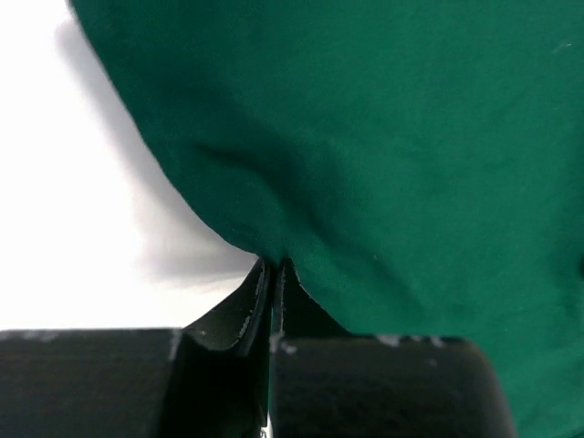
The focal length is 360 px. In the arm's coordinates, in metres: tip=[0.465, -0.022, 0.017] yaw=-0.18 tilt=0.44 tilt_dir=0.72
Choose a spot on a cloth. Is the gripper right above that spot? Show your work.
Cloth: pixel (388, 145)
Where the gripper would land: (277, 262)
Offset right in the image ≈ 0.047 m
Offset up in the image ≈ 0.045 m
Image right, in the arm's axes = (cos(yaw), sin(yaw)) = (cos(-0.18), sin(-0.18)) = (0.984, -0.179)
Image up, in the arm's axes = (-sin(yaw), cos(yaw)) = (0.179, 0.984)
Move = offset right * image right + offset up * image up = 0.047 * (0.984, -0.179) + 0.045 * (0.179, 0.984) = (0.054, 0.036) m
New position = tip + move = (0.465, -0.022) + (0.054, 0.036) = (0.519, 0.014) m
Distance to move = sqrt(0.054^2 + 0.036^2) = 0.065 m
Lined up (within 0.02 m)? 0.065 >= 0.02, so no
